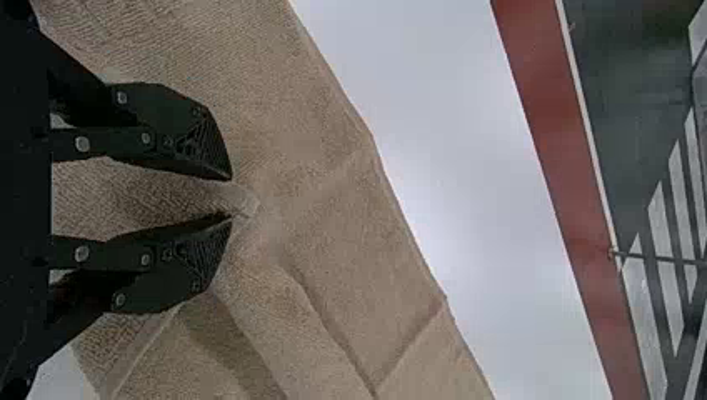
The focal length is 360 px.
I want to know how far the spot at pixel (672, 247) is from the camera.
4.25 meters.
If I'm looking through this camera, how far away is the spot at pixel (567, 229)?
2.54 meters.
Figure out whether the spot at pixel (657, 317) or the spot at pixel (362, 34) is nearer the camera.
The spot at pixel (362, 34).
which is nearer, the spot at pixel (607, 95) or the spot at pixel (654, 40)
The spot at pixel (607, 95).
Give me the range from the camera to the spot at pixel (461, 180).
0.41 meters.
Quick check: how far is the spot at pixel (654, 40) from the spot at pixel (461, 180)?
4.85 meters.
